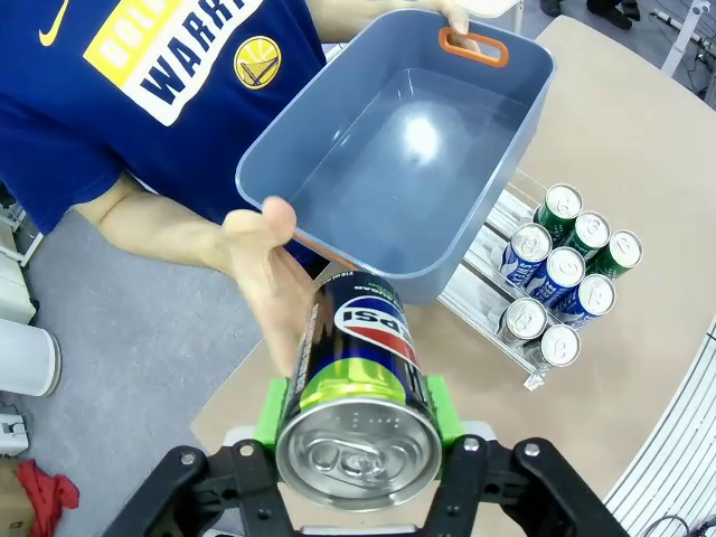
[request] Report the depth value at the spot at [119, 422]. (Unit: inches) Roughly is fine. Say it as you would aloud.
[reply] sixty-three inches
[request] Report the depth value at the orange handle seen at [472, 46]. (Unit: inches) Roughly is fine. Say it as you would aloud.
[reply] sixteen inches
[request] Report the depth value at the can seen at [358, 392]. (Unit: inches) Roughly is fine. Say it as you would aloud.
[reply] four inches
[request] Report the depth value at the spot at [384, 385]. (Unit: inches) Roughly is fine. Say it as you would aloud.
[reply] four inches
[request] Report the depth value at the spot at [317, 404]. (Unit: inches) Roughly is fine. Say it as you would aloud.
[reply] four inches
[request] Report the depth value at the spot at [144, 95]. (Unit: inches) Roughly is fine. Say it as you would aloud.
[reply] fourteen inches
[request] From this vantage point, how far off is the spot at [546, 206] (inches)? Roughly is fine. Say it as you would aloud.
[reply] nineteen inches
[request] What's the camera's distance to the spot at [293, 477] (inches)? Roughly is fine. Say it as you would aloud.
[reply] four inches
